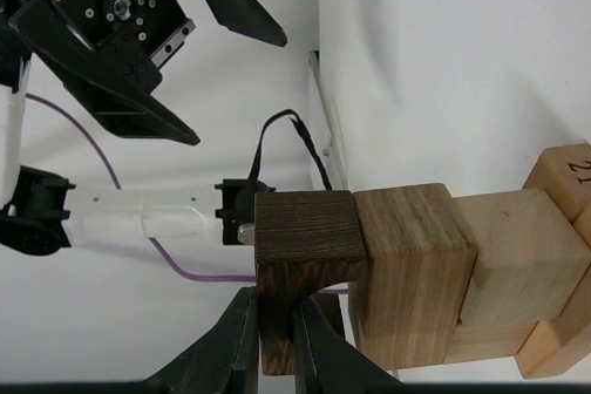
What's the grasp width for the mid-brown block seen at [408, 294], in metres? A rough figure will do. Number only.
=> 0.03
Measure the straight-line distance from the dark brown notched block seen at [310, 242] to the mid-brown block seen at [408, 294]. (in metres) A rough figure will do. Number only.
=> 0.03
